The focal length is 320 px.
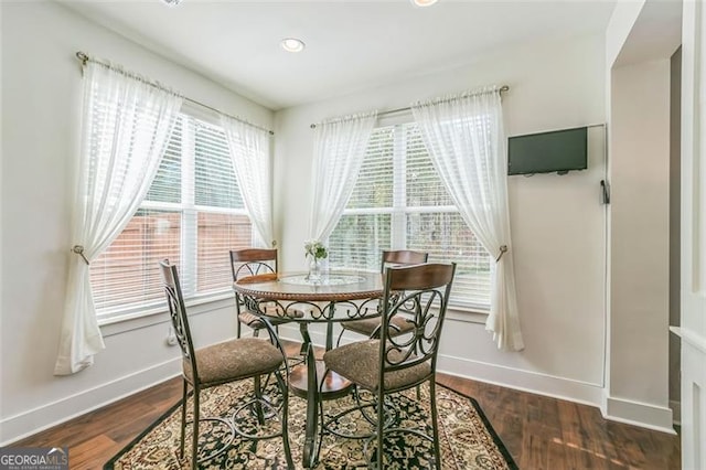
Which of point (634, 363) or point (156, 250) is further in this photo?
point (156, 250)

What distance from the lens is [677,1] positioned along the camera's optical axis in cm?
150

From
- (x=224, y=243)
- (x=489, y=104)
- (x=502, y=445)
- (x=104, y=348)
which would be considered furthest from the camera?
(x=224, y=243)

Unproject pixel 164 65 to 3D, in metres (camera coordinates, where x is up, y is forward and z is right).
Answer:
(1.39, 2.66, -1.55)

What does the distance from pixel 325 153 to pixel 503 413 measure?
8.89 feet

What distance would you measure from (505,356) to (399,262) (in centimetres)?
113

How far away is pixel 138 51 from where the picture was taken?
247 cm

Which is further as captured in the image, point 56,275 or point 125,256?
point 125,256

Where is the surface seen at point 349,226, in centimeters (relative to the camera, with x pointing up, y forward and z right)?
(9, 338, -4)

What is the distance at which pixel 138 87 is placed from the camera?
2.41m

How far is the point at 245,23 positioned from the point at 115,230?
1.69 meters

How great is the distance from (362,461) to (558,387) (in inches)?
64.4

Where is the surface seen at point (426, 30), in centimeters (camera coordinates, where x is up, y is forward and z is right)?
(145, 229, 52)

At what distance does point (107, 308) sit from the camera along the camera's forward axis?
7.71 feet

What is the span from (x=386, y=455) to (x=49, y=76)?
9.80 feet

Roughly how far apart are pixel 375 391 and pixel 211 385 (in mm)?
776

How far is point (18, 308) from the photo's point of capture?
6.16ft

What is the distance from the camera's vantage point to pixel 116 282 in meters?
2.41

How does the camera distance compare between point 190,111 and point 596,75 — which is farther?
point 190,111

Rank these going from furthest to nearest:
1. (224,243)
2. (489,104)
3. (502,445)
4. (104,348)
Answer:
(224,243)
(489,104)
(104,348)
(502,445)

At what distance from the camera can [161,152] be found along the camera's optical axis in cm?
254

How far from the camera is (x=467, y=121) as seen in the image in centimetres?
266

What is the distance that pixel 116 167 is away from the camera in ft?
7.46
